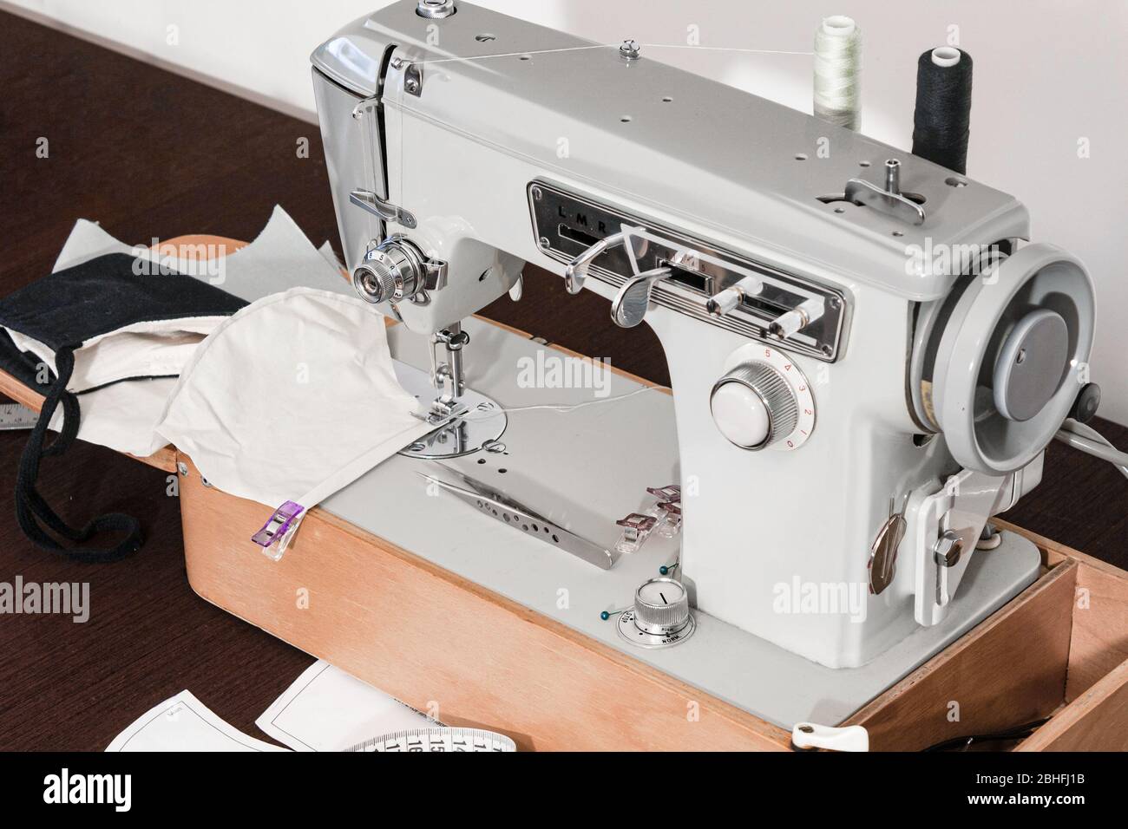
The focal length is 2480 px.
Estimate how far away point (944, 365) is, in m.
1.120
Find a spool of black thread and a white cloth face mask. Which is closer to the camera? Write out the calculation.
Spool of black thread: at (943, 108), depth ≈ 118.3 cm
White cloth face mask: at (292, 405), depth ≈ 140.9 cm
Depths: 118.3 < 140.9
Answer: spool of black thread
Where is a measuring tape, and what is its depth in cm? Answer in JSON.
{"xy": [438, 741], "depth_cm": 126.5}
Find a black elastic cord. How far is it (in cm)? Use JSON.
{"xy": [32, 473], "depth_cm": 139.3}
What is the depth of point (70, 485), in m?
1.484
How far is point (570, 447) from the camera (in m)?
1.388
